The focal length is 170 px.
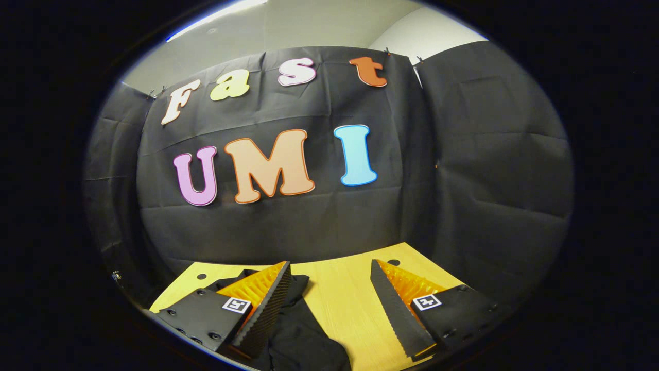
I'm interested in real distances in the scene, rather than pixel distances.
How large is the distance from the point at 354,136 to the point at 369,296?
70.6 centimetres

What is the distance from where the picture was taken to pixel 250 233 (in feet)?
2.364

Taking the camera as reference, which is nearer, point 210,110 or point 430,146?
point 210,110

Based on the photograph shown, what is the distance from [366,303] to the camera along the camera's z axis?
0.393 m

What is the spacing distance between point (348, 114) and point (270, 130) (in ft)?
1.178

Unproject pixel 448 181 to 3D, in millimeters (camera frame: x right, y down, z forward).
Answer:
(677, -130, 746)

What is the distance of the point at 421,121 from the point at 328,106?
1.662 ft

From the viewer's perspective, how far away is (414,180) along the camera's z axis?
76.2 cm

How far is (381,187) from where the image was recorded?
0.741m

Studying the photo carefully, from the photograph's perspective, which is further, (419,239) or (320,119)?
(419,239)

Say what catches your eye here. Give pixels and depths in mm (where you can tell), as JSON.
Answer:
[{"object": "table", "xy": [340, 304], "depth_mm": 407}, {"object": "shirt", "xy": [301, 335]}]

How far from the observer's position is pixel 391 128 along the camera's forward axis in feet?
2.314

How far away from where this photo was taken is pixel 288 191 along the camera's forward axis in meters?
0.709

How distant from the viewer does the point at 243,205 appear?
0.699 meters

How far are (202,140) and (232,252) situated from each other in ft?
2.151

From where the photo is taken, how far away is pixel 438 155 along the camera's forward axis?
0.765 meters

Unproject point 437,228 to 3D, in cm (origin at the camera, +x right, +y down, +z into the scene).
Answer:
(70.0, 18.6, 87.6)

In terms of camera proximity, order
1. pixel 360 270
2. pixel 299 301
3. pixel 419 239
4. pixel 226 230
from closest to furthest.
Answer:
1. pixel 299 301
2. pixel 360 270
3. pixel 226 230
4. pixel 419 239
